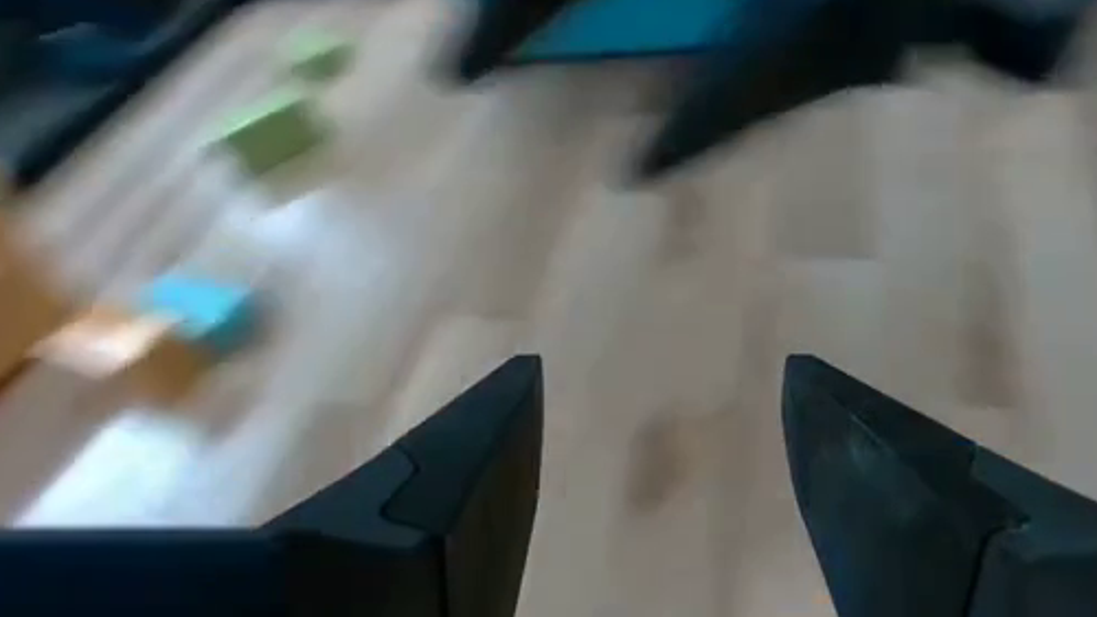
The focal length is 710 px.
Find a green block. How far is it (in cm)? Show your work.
Pixel: (273, 130)
Endpoints: (235, 153), (312, 111)
Apparent size = sqrt((312 - 235)^2 + (153 - 111)^2) = 88 px
Real size: about 5.1 cm
Distance from the camera = focal length * real size / apparent size = 710 * 5.1 / 88 = 41.1 cm
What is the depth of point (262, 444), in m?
0.289
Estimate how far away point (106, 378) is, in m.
0.338
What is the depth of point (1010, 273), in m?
0.265
